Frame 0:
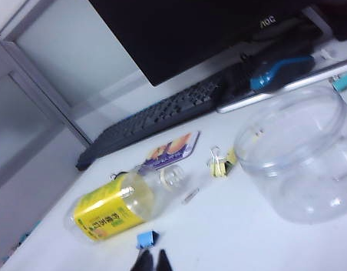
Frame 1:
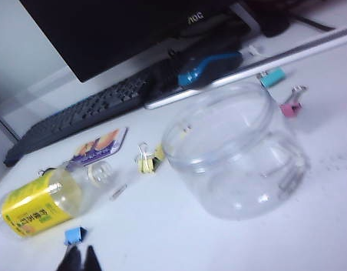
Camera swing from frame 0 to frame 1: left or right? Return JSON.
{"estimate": "right"}
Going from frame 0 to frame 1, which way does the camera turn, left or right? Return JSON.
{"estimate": "right"}
